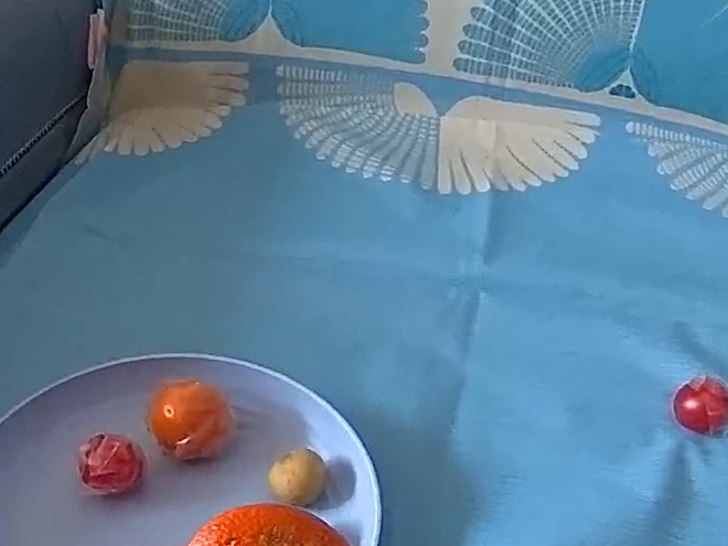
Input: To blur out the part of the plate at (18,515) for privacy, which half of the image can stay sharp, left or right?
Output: right
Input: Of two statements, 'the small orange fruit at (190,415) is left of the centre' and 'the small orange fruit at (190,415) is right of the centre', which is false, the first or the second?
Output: the second
